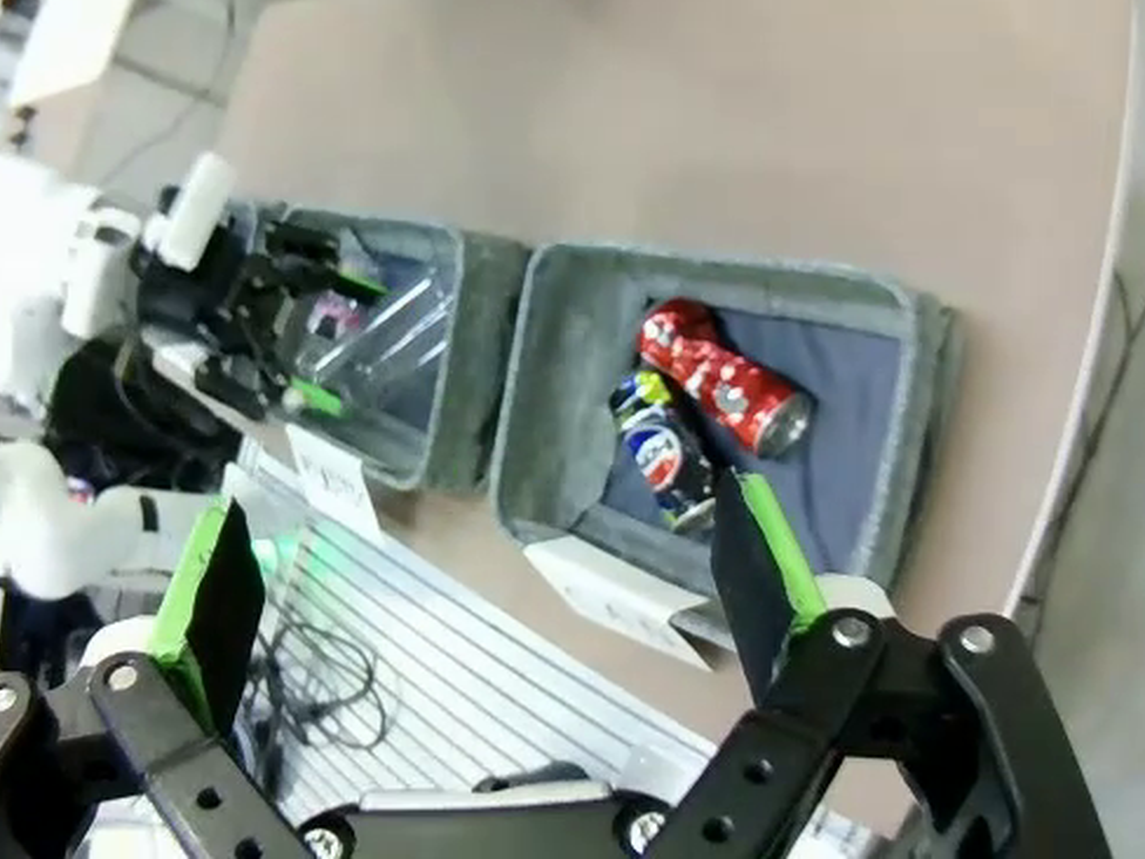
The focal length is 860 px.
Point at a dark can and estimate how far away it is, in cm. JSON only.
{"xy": [665, 447], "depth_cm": 55.6}
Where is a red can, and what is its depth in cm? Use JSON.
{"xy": [768, 414], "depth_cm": 50.4}
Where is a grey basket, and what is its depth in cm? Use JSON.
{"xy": [482, 266], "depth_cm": 67.4}
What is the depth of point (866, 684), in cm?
8.8
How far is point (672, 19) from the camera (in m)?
0.691
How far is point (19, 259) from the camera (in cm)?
55.3
